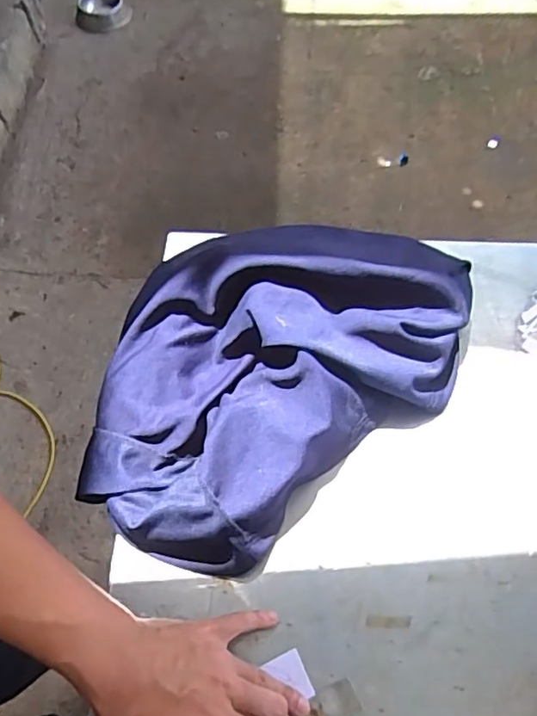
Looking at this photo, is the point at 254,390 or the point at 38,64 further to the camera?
the point at 38,64

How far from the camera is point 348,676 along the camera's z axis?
460mm

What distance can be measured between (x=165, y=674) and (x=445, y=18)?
7.744ft

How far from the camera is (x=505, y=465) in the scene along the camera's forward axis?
0.551 m

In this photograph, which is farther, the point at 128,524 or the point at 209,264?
the point at 209,264

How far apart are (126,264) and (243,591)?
133.0cm

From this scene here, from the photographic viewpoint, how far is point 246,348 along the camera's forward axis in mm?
572

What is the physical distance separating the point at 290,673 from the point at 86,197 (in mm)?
1691

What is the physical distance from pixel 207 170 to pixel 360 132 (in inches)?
19.58

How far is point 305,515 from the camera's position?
1.720ft

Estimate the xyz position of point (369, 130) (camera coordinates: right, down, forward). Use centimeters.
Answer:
(31.7, -70.9, 189.9)

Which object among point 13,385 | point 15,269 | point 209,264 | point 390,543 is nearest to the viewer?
point 390,543

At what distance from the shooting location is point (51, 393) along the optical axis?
148.9 centimetres

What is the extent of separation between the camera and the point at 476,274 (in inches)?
25.70

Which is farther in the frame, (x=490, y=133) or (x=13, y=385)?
(x=490, y=133)

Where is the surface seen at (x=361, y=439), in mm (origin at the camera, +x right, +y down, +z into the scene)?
(88, 78, 556)

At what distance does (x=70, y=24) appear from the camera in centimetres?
245.7

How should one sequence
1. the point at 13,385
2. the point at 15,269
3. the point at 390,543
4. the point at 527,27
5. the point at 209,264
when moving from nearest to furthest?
1. the point at 390,543
2. the point at 209,264
3. the point at 13,385
4. the point at 15,269
5. the point at 527,27

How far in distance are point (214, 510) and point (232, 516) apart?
1.6 cm

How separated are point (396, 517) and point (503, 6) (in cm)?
240.9

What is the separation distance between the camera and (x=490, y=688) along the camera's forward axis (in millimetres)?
458

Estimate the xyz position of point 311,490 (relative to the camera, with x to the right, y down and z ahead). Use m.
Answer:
(0.039, 0.121, 0.535)

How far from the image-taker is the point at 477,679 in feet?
1.512
